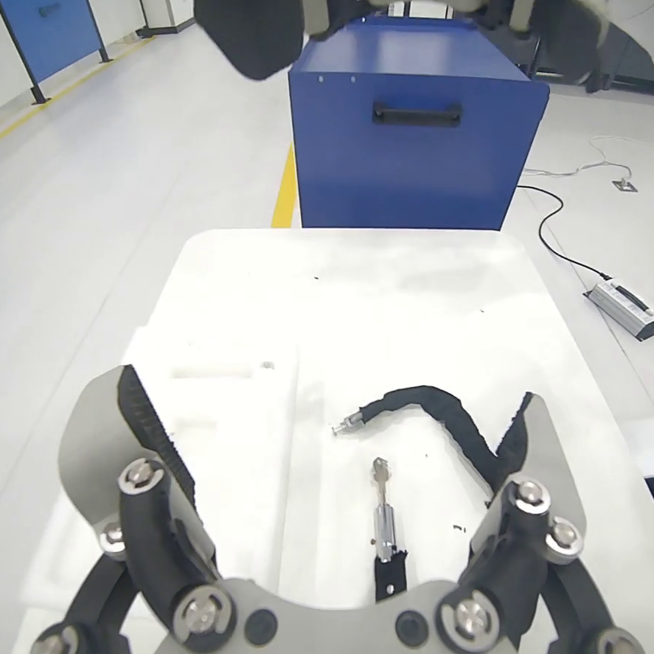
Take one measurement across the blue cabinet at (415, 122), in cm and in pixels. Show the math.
Physical span ≈ 40.2 cm
Opposite edges: (291, 120), (538, 124)
Span in the image = √((538 − 291)² + (124 − 120)²) = 247 px
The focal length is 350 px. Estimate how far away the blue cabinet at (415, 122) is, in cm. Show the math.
Distance from the camera = focal length × physical span ÷ span in the image = 350 × 40.2 ÷ 247 = 57.0 cm
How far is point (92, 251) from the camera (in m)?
1.588
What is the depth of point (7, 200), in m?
1.901
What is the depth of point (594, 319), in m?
1.346
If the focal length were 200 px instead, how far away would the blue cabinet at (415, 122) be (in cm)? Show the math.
Distance from the camera = focal length × physical span ÷ span in the image = 200 × 40.2 ÷ 247 = 32.6 cm
